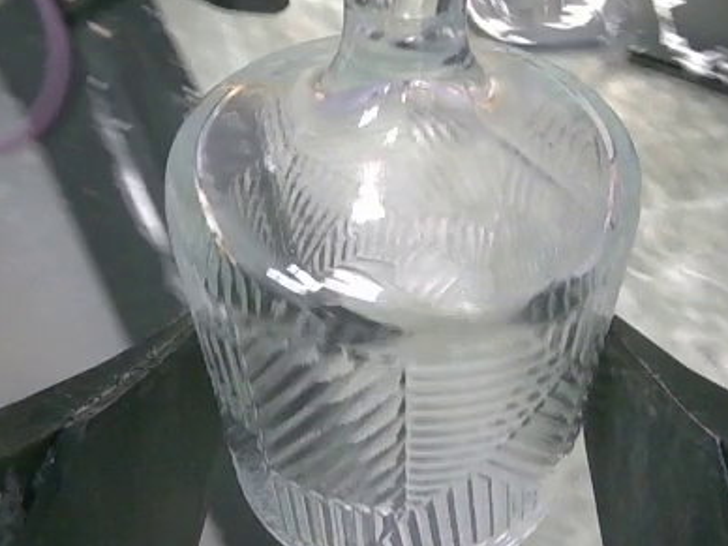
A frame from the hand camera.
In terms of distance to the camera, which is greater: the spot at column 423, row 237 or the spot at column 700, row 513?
spot at column 423, row 237
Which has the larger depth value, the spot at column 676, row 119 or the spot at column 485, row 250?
spot at column 676, row 119
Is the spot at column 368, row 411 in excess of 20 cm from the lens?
No.
